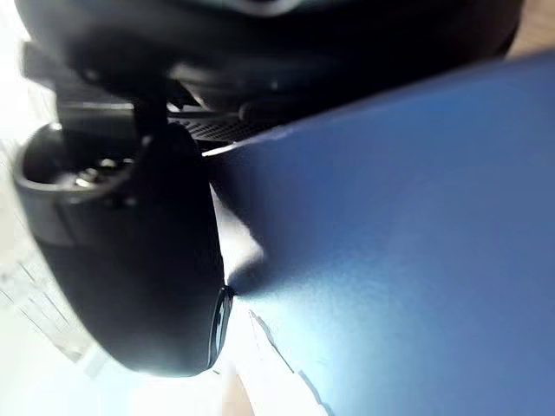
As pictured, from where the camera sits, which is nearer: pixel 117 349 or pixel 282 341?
pixel 117 349

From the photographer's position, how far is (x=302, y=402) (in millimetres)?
98

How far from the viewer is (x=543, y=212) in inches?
1.04

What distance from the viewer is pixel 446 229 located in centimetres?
3.3

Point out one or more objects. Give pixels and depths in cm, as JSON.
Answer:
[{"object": "blue cover", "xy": [416, 225], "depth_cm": 3.5}]

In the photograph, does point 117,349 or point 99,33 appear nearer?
point 99,33

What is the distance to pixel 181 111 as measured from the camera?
0.065 m

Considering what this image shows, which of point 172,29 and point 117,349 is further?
point 117,349

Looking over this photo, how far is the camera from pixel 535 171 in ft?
0.083

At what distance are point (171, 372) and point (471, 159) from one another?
0.298ft

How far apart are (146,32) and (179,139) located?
0.021 meters

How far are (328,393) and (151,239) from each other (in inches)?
2.86

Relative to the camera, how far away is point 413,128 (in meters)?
0.030

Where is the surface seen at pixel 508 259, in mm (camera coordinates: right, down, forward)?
(24, 5, 28)

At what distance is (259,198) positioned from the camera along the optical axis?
0.062 m

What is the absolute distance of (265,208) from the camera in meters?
0.061

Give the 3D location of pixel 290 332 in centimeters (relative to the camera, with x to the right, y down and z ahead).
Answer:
(0.3, 3.8, 8.2)

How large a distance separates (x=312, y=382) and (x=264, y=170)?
3.00 inches
